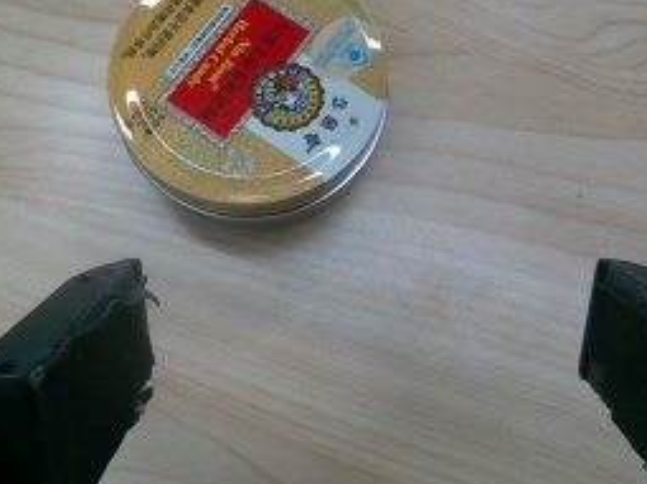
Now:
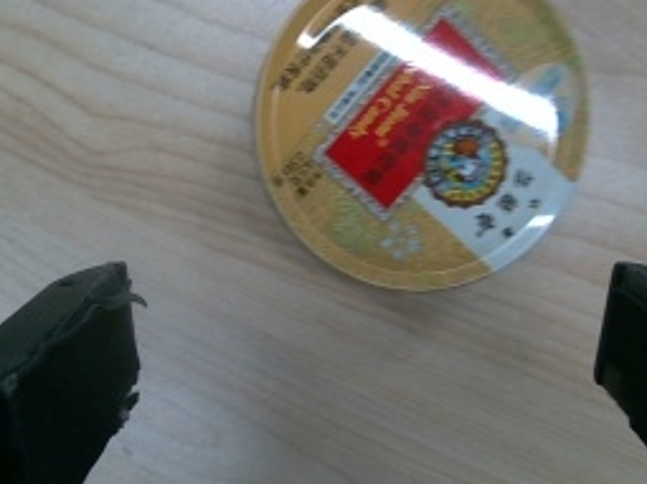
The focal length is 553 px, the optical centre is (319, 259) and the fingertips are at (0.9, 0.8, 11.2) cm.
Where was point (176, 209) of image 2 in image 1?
[62, 196]
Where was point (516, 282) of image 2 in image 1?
[378, 230]
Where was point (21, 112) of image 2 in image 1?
out of view
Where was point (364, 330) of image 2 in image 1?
[241, 290]
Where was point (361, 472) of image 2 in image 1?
[254, 446]
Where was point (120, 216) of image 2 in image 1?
[13, 207]
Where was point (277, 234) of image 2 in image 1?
[153, 209]
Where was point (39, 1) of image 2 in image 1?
out of view
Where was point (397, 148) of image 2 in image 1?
[227, 90]
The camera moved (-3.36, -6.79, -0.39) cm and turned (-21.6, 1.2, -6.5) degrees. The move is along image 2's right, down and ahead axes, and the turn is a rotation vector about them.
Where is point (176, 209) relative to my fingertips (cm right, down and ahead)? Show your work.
Match in image 1: (62, 196)
Lens distortion: small
Without the rotation = (62, 196) rotated by (21.6, -1.2, 6.5) degrees = (34, -74)
Disparity in y = -74 - 209 = -283 px
Pixels from centre = -74 - 259 = -333 px
Depth = (focal length * move down - pixels from centre * move ahead) / disparity = (553 * (-6.79) - (-333) * (-0.39)) / (-283) = (-3754.87 - 129.87) / (-283) = -3884.74 / (-283) = 13.7 cm
Right of the camera = (x - centre x) * depth / focal length = (176 - 319) * 13.7 / 553 = -3.5 cm
Down from the camera = (y - centre y) * depth / focal length = (209 - 259) * 13.7 / 553 = -1.2 cm
From the fingertips = (right, down, depth) - fingertips = (-3.5, -1.2, 13.7) - (0.9, 0.8, 11.2) = (-4.4, -2.0, 2.5) cm
Between the fingers? no
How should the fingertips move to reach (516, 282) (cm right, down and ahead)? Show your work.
Match in image 1: (378, 230)
Lens distortion: small
Without the rotation = (378, 230) rotated by (21.6, -1.2, 6.5) degrees = (387, 14)
Disparity in y = 14 - 282 = -268 px
Pixels from centre = 14 - 259 = -245 px
Depth = (focal length * move down - pixels from centre * move ahead) / disparity = (553 * (-6.79) - (-245) * (-0.39)) / (-268) = (-3754.87 - 95.55) / (-268) = -3850.42 / (-268) = 14.4 cm
Right of the camera = (x - centre x) * depth / focal length = (516 - 319) * 14.4 / 553 = 5.1 cm
Down from the camera = (y - centre y) * depth / focal length = (282 - 259) * 14.4 / 553 = 0.6 cm
From the fingertips = (right, down, depth) - fingertips = (5.1, 0.6, 14.4) - (0.9, 0.8, 11.2) = (4.2, -0.2, 3.2) cm
Between the fingers? no
